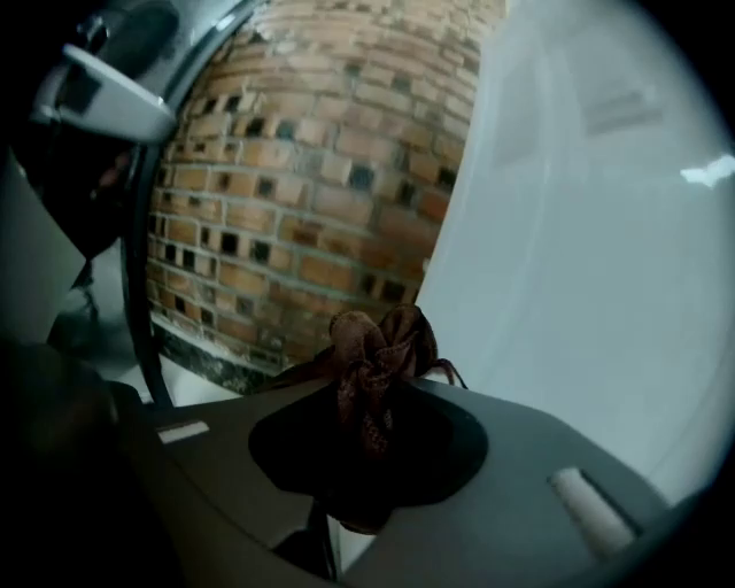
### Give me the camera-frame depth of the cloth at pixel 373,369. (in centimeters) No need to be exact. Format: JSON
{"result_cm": 9}

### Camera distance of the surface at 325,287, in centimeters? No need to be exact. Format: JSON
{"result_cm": 32}

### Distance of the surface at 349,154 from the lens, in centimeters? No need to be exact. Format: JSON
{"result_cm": 26}

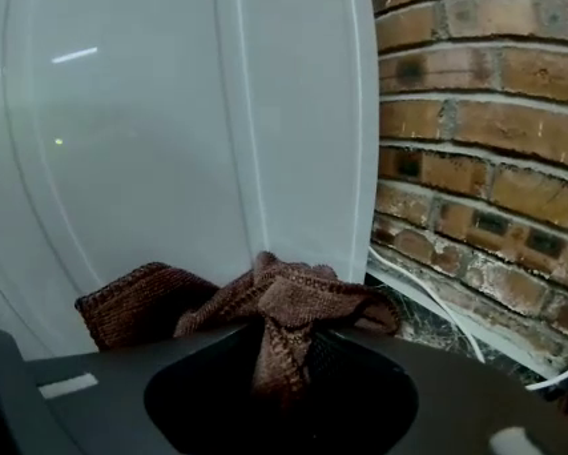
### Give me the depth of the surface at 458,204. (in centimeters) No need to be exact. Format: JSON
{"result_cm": 21}

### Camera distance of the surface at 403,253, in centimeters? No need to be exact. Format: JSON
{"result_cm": 30}

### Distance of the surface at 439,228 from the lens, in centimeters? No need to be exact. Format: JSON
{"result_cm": 24}

